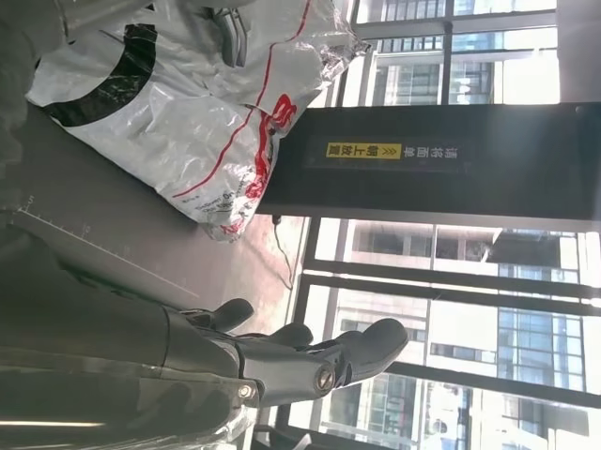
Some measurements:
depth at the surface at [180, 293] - 0.440 metres.
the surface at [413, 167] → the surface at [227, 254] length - 0.261 metres.
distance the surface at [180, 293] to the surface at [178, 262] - 0.035 metres.
